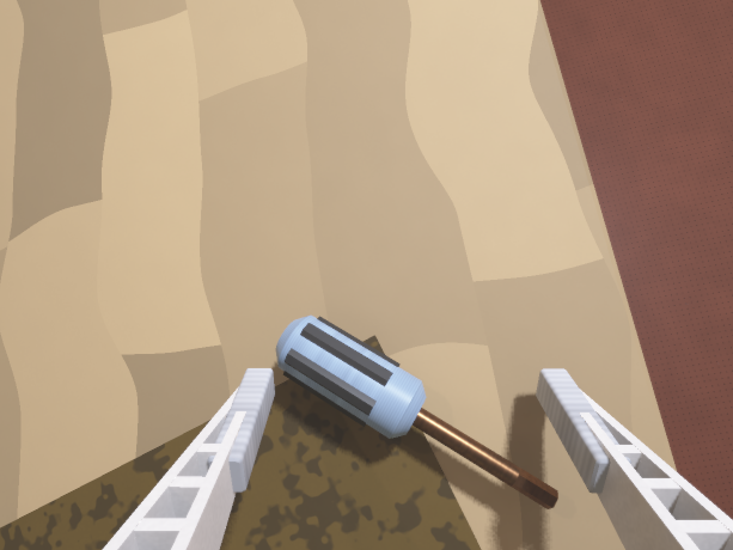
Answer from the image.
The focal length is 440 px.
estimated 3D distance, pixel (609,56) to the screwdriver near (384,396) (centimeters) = 98
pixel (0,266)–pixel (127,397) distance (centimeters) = 7
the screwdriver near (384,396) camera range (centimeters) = 11
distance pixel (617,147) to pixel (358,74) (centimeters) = 84
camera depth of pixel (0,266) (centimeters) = 15
